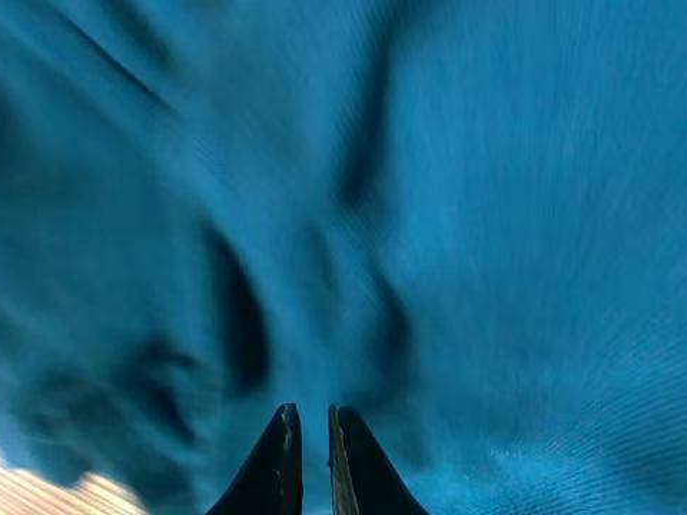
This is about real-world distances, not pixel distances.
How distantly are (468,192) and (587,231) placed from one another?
0.029m

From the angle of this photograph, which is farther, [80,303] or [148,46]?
[80,303]

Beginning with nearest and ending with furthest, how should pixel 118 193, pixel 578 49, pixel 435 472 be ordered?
pixel 578 49 → pixel 435 472 → pixel 118 193

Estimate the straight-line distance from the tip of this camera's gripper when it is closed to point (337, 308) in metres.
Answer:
0.056

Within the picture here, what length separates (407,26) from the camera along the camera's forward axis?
115 mm

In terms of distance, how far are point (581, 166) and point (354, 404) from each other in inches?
3.86

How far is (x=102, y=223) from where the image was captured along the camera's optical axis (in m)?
0.177

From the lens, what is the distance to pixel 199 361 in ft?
0.575

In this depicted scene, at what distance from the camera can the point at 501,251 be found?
0.121 metres

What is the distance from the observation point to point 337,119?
0.417 ft

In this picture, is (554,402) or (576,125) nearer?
(576,125)

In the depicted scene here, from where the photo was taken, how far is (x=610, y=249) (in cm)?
11.1

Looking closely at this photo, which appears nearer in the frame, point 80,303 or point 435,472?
point 435,472

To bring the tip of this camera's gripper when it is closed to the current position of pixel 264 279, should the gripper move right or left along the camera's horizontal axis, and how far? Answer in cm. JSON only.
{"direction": "left", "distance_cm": 2.2}

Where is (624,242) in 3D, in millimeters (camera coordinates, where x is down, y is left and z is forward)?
(-3, -65, 109)

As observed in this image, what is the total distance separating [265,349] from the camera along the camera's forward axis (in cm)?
16.2

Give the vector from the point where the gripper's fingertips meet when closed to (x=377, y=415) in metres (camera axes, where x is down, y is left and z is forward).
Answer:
(0.018, -0.015, 0.059)

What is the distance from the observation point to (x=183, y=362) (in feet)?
0.586

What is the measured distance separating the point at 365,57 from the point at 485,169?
0.042 m

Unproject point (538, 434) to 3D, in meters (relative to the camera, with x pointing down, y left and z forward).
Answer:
(0.050, -0.055, 0.132)

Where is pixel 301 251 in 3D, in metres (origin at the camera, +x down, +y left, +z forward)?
(-0.002, 0.013, 0.146)

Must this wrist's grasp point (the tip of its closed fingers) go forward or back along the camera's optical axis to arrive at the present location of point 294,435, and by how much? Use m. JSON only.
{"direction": "back", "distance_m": 0.017}

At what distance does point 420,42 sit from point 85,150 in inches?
5.16

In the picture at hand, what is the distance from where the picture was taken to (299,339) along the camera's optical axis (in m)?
0.156

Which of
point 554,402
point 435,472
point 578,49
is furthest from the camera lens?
point 435,472

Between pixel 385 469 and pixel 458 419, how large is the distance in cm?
8.3

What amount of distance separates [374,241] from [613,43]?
0.073 metres
